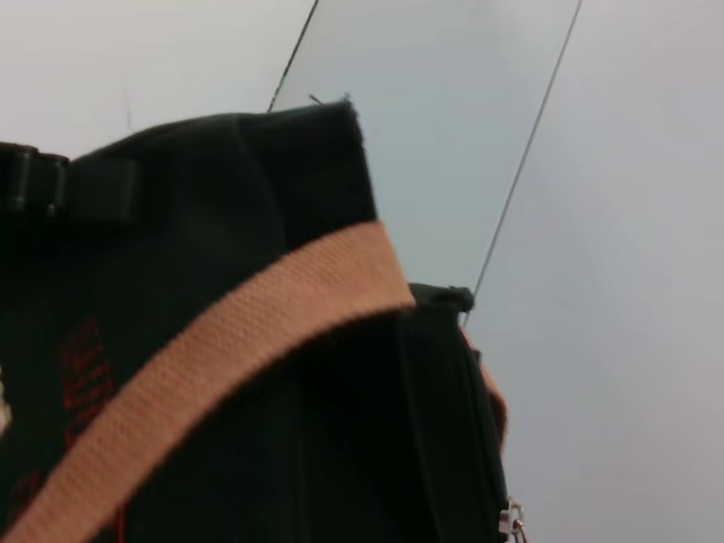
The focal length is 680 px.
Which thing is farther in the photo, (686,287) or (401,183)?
(401,183)

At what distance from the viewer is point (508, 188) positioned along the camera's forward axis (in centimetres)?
66.2

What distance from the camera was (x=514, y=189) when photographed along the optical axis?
25.97 inches

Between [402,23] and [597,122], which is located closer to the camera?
[597,122]

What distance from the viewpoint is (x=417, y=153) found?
29.13 inches

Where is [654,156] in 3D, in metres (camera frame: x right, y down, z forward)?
(0.246, -0.101, 0.597)

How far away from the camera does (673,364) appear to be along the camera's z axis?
520 millimetres

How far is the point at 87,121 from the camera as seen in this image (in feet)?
2.403

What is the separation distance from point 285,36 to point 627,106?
46.8 centimetres

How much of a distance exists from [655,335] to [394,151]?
34.9 centimetres

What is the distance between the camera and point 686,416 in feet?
1.645

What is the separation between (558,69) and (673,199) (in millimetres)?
195

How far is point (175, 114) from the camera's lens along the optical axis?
2.642ft

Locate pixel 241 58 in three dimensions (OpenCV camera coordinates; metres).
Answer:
(-0.159, -0.268, 0.859)

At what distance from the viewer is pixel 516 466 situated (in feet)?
1.792

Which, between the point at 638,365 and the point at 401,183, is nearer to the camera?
the point at 638,365

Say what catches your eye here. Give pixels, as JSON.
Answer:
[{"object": "bag", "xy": [226, 204]}]

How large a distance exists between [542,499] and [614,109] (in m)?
0.355
